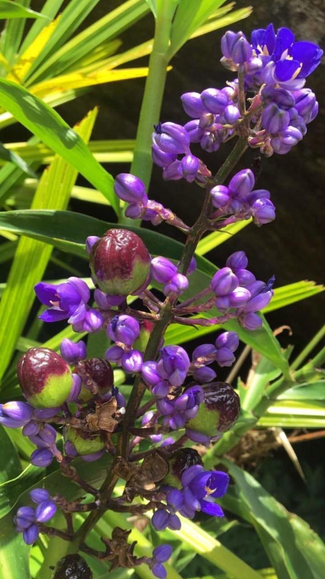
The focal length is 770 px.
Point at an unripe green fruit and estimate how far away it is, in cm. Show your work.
Pixel: (120, 262)
Opposite edges: (118, 229), (121, 295)
Span in the image = √((121 - 118)² + (295 - 229)²) = 66 px
Actual span ≈ 1.9 cm
Distance = focal length · actual span / span in the image = 770 · 1.9 / 66 = 22.2 cm
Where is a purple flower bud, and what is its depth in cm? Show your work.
Pixel: (173, 365)
Opposite edges: (171, 345), (175, 386)
Span in the image = √((175 - 171)² + (386 - 345)²) = 41 px
Actual span ≈ 1.2 cm
Distance = focal length · actual span / span in the image = 770 · 1.2 / 41 = 22.5 cm
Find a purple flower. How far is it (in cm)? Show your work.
Pixel: (63, 299)
Opposite edges: (41, 303), (89, 293)
Span in the image = √((89 - 41)² + (303 - 293)²) = 49 px
Actual span ≈ 1.5 cm
Distance = focal length · actual span / span in the image = 770 · 1.5 / 49 = 23.6 cm
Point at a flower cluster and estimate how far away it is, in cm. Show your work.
Pixel: (35, 515)
Opposite edges: (24, 540), (47, 491)
Span in the image = √((47 - 24)² + (540 - 491)²) = 54 px
Actual span ≈ 1.7 cm
Distance = focal length · actual span / span in the image = 770 · 1.7 / 54 = 24.2 cm
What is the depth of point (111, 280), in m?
0.221
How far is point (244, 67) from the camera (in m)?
0.230
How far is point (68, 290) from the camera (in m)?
0.235
